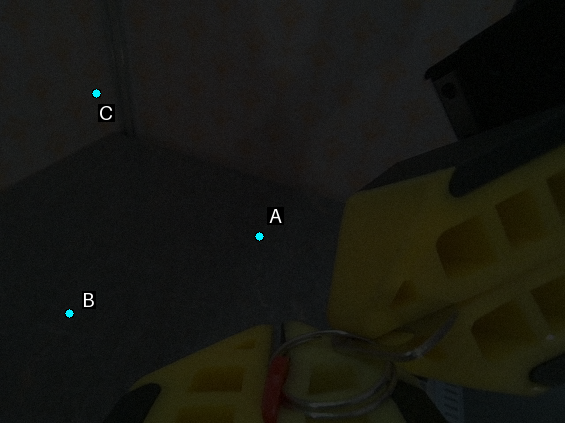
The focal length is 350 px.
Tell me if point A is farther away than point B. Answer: yep
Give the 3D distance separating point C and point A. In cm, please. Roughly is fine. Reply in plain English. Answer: The straight-line distance between point C and point A is 54 centimetres.
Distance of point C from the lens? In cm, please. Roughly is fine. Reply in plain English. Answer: Point C appears at a camera distance of 82 centimetres.
